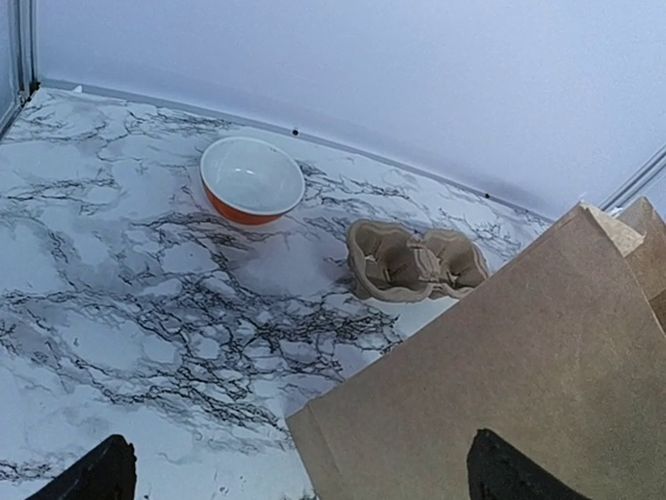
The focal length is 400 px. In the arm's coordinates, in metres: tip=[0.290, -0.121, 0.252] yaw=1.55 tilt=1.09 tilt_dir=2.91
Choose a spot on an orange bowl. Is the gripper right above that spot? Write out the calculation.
Orange bowl: at (254, 184)
Spot straight below the gripper: (192, 483)
Error right in the image ≈ 0.032 m
Error up in the image ≈ 0.324 m
Image right, in the arm's axes = (cos(yaw), sin(yaw)) = (cos(1.55), sin(1.55)) = (0.021, 1.000)
Image up, in the arm's axes = (-sin(yaw), cos(yaw)) = (-1.000, 0.021)
Move = error right × image right + error up × image up = 0.032 × (0.021, 1.000) + 0.324 × (-1.000, 0.021) = (-0.323, 0.039) m
New position = tip + move = (0.290, -0.121) + (-0.323, 0.039) = (-0.033, -0.082) m
Length of the move = √((-0.323)² + 0.039²) = 0.325 m
Lined up (within 0.02 m)? 0.325 ≥ 0.02, so no
